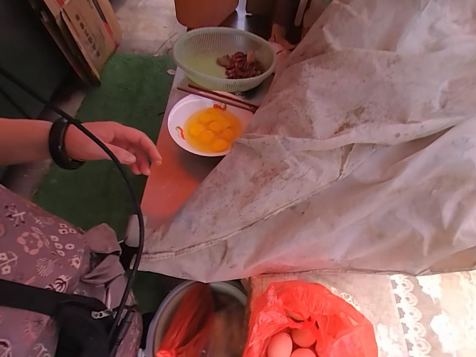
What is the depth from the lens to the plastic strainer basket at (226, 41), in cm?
71.3
